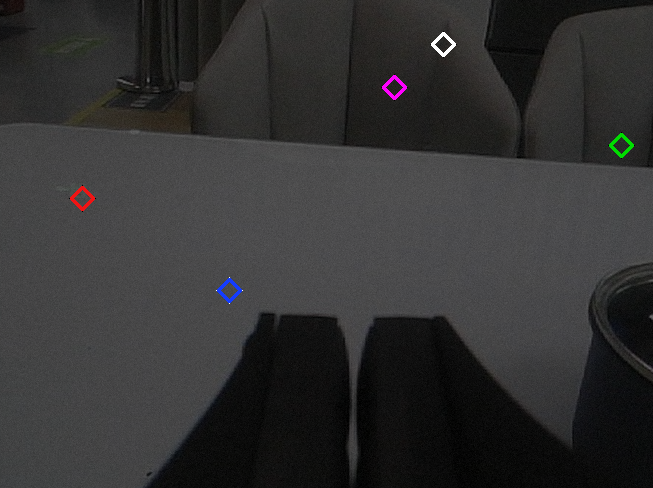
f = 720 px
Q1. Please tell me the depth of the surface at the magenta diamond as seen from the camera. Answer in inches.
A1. 44.2

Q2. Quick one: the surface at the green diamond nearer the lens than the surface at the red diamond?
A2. No.

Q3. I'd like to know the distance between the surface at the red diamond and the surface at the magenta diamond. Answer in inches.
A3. 23.4

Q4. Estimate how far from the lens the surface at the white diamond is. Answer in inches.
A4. 43.1

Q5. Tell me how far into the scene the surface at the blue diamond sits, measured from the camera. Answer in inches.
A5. 21.0

